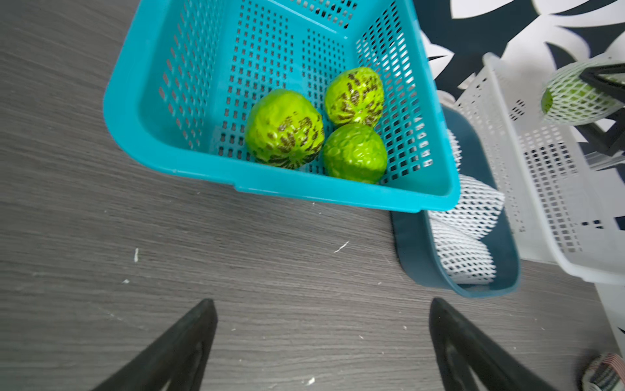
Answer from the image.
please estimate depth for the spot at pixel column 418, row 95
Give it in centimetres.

Approx. 25.3 centimetres.

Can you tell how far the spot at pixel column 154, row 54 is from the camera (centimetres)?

Approx. 12.2 centimetres.

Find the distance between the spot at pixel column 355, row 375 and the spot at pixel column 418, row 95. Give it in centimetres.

Approx. 28.3 centimetres.

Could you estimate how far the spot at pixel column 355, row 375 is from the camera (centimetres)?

Approx. 20.9 centimetres.

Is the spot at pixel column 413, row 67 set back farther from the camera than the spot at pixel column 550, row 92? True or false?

False.

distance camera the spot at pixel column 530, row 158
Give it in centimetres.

Approx. 47.8 centimetres.

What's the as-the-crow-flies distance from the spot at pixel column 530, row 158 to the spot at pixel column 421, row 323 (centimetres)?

Approx. 45.9 centimetres.

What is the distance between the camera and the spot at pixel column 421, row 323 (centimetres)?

Approx. 26.0 centimetres.

